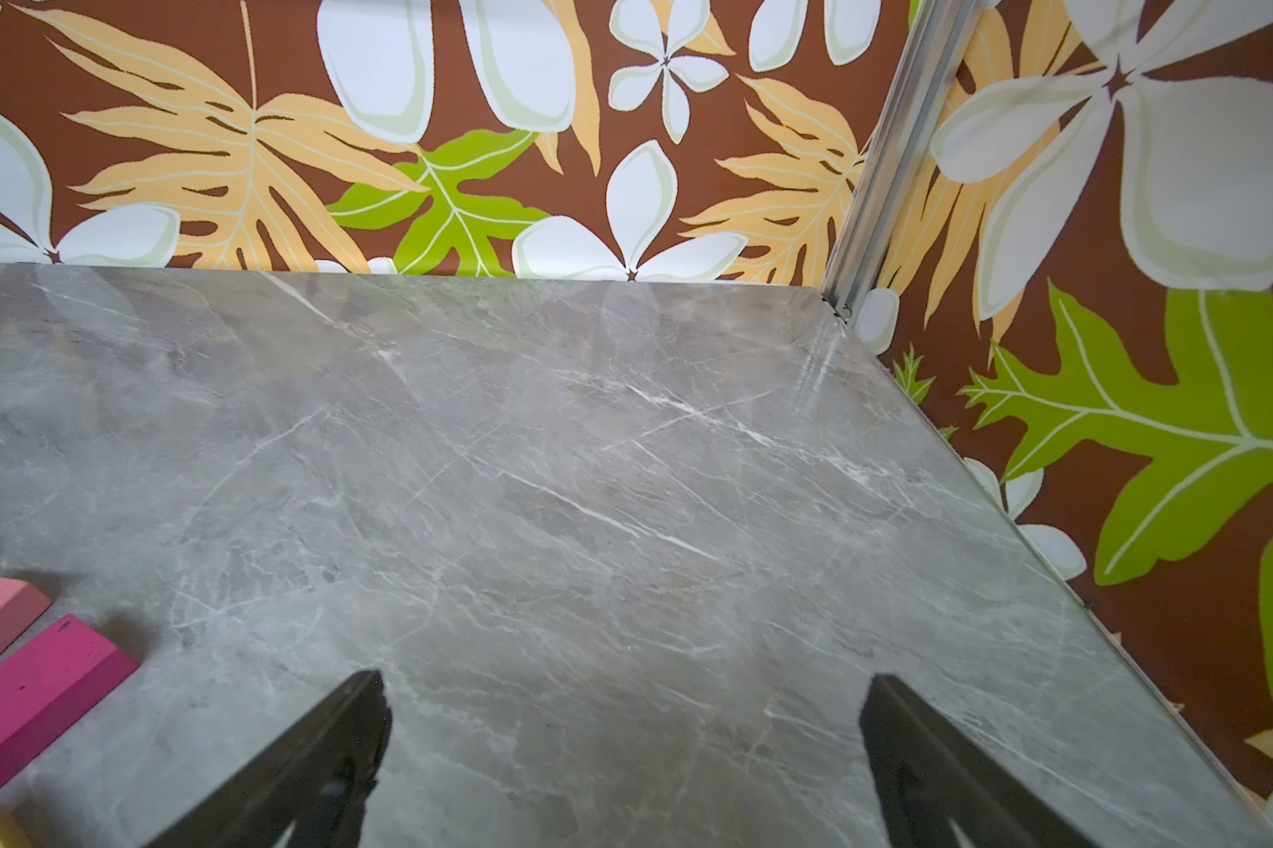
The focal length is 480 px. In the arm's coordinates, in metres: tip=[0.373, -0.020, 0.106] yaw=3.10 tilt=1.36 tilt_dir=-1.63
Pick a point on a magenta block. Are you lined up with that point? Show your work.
Magenta block: pixel (56, 697)
Spot straight below the gripper: (607, 845)
Offset right in the picture ≈ -0.180 m
Offset up in the picture ≈ 0.027 m
Picture right, in the arm's axes = (cos(yaw), sin(yaw)) = (cos(3.10), sin(3.10)) = (-0.999, 0.042)
Picture up, in the arm's axes = (-sin(yaw), cos(yaw)) = (-0.042, -0.999)
Move = offset right * picture right + offset up * picture up = -0.180 * (-0.999, 0.042) + 0.027 * (-0.042, -0.999) = (0.179, -0.035) m
New position = tip + move = (0.373, -0.020) + (0.179, -0.035) = (0.552, -0.055) m
Distance to move = sqrt(0.179^2 + (-0.035)^2) = 0.182 m
Lined up (within 0.02 m)? 0.182 >= 0.02, so no
